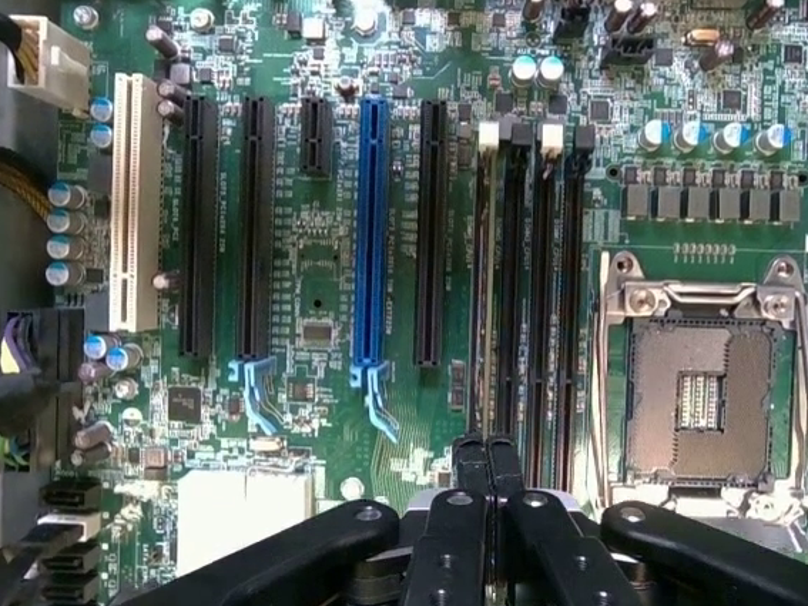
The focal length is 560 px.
**Question:** how wide is the bare CPU socket, more than 96 millimetres?
a) Yes
b) No
**Answer:** b

**Question:** Depth of the bare CPU socket from the viewer?
a) 196 millimetres
b) 74 millimetres
c) 121 millimetres
d) 319 millimetres
**Answer:** a

**Question:** What's the depth of the ram in this frame?
a) 197 millimetres
b) 366 millimetres
c) 106 millimetres
**Answer:** a

